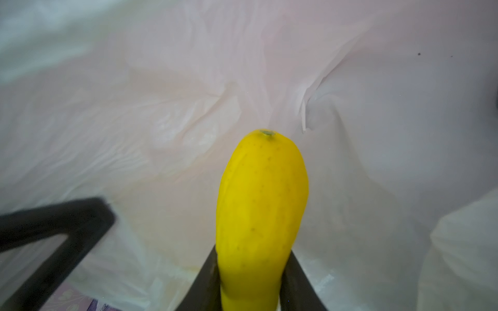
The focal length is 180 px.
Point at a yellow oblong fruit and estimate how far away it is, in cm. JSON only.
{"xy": [263, 186], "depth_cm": 6.8}
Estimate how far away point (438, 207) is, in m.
0.12
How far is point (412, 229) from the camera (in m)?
0.13
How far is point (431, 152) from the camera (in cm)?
13.6
